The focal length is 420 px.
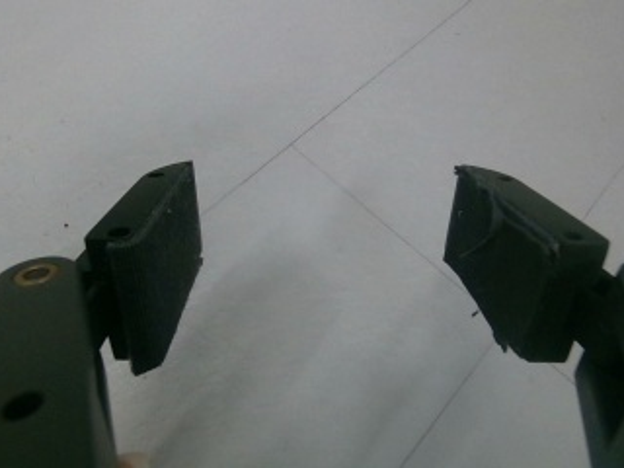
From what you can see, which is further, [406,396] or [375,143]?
[375,143]

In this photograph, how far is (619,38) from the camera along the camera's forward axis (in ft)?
0.62

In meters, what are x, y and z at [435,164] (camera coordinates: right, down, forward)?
(0.045, -0.025, 0.154)

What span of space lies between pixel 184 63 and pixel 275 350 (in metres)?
0.12

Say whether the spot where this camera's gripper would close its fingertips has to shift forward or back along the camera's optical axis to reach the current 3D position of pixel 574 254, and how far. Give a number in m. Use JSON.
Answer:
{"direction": "back", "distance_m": 0.033}

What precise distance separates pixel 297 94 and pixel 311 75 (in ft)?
0.04

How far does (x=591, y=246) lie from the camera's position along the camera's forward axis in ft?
0.24

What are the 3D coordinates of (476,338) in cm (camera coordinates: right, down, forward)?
(5.0, 3.1, 12.9)

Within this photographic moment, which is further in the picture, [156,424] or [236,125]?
[236,125]

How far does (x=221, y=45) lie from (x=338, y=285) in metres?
0.11

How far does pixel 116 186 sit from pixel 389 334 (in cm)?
10.0

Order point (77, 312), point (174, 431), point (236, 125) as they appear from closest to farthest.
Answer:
point (77, 312) < point (174, 431) < point (236, 125)

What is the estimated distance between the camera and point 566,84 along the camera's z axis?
0.578ft

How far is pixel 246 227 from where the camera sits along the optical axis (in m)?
0.14

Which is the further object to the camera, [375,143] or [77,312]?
[375,143]

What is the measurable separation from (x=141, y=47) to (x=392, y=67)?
0.331 ft

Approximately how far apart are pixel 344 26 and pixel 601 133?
111mm

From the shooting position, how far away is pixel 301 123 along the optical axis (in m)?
0.16

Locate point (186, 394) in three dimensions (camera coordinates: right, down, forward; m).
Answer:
(-0.035, 0.044, 0.115)

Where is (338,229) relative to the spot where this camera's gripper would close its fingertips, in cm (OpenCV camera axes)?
(0.8, 0.3, 3.2)

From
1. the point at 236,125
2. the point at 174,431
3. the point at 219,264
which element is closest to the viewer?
the point at 174,431

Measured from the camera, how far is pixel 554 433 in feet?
0.39

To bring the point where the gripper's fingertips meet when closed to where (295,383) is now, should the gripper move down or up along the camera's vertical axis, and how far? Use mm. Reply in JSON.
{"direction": "down", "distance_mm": 46}

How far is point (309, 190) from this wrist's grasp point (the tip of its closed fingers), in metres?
0.04

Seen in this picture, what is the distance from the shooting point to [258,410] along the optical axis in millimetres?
115

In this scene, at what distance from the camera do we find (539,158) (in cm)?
16.0

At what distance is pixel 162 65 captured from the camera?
16.2cm
